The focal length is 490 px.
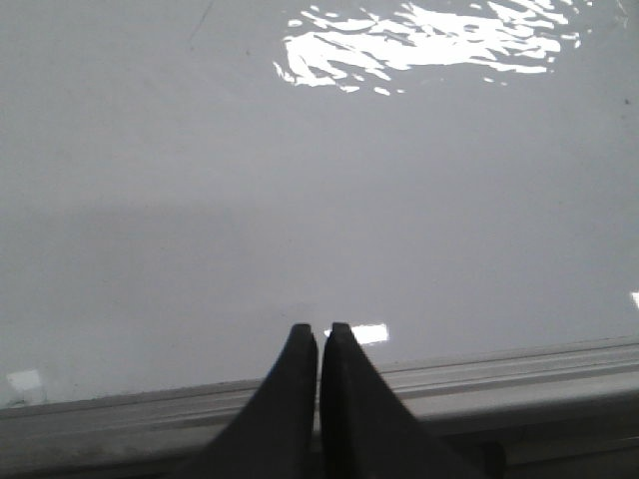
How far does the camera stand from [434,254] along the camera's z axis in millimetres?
167

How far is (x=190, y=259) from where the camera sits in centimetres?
16.0

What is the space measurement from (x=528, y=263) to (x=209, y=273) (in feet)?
0.351

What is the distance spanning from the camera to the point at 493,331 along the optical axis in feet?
0.534

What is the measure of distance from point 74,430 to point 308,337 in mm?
79

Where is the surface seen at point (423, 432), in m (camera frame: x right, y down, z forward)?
(0.015, 0.031, 0.072)

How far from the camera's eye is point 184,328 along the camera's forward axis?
0.154 m

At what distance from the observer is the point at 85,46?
0.172 metres

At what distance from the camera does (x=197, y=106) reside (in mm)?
173

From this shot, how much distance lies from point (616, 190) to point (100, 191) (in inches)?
7.02

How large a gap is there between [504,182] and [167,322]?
0.123 metres

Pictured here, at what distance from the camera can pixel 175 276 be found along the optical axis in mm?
158

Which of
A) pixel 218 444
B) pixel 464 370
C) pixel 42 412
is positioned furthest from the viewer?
pixel 464 370

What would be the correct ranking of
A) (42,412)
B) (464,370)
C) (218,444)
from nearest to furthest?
1. (218,444)
2. (42,412)
3. (464,370)

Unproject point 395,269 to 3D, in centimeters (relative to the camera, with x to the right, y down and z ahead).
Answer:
(2.5, 1.7, 16.5)

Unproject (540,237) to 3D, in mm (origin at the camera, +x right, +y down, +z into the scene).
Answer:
(77, 6, 174)

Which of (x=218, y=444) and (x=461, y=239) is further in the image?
(x=461, y=239)

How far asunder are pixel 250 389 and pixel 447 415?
6.2cm

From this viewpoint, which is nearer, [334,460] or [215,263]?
[334,460]

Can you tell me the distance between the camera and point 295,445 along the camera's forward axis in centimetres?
6.7

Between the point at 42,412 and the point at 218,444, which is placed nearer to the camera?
the point at 218,444

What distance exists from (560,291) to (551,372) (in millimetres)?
27

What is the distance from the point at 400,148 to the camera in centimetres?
17.5
